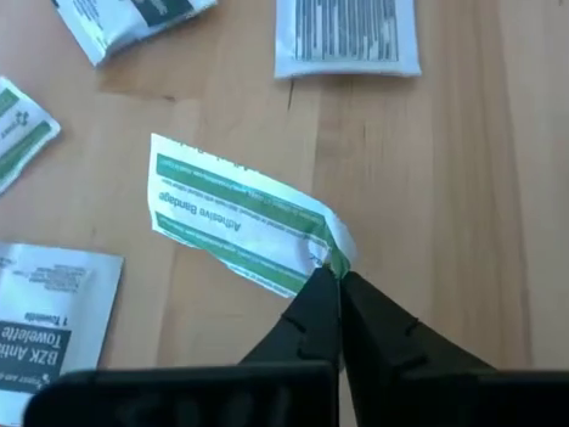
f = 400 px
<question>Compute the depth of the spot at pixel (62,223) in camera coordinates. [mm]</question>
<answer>I'd estimate 144 mm.</answer>
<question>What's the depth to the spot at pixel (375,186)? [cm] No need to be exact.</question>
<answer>About 14 cm.</answer>
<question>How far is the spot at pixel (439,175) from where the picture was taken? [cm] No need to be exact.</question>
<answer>About 14 cm from the camera.</answer>
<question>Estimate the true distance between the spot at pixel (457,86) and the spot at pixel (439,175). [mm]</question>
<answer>Just about 38 mm.</answer>
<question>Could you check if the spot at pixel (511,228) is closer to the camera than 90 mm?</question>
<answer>no</answer>
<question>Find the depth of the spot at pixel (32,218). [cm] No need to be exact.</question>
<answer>I'd say 15 cm.</answer>
